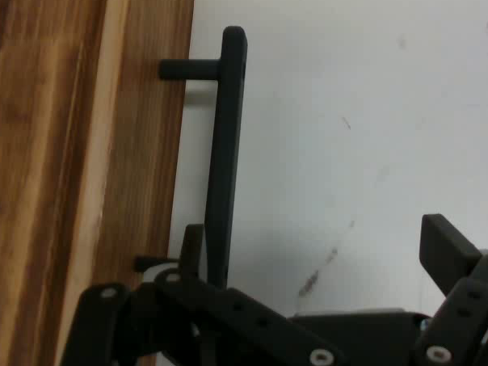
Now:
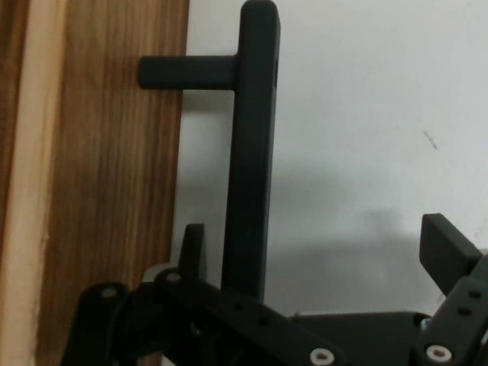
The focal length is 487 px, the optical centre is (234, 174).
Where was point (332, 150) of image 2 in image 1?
[283, 132]
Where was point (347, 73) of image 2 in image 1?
[294, 82]
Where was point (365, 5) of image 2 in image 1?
[307, 39]
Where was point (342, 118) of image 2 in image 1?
[290, 111]
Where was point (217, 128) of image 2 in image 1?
[207, 117]
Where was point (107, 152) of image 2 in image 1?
[139, 111]
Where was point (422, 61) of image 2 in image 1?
[342, 76]
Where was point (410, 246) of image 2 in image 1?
[331, 193]
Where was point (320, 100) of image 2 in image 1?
[276, 100]
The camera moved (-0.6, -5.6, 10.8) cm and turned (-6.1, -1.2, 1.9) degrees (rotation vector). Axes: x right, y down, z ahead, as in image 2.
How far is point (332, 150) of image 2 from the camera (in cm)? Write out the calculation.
Same point in image 1: (283, 132)
Lens distortion: small
Corrected for the turn = (283, 132) rotated by (6.1, 1.2, -1.9) degrees = (292, 77)
Disparity in y = 77 - 150 = -73 px
Pixels from centre = 77 - 174 = -97 px
Depth = (focal length × move down - pixels from centre × move ahead) / disparity = (487 × (-5.6) - (-97) × 10.8) / (-73) = (-2727.2 - (-1047.6)) / (-73) = -1679.6 / (-73) = 23.0 cm
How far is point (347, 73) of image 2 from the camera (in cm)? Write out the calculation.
Same point in image 1: (294, 82)
Lens distortion: small
Corrected for the turn = (294, 82) rotated by (6.1, 1.2, -1.9) degrees = (302, 24)
Disparity in y = 24 - 73 = -49 px
Pixels from centre = 24 - 174 = -150 px
Depth = (focal length × move down - pixels from centre × move ahead) / disparity = (487 × (-5.6) - (-150) × 10.8) / (-49) = (-2727.2 - (-1620)) / (-49) = -1107.2 / (-49) = 22.6 cm
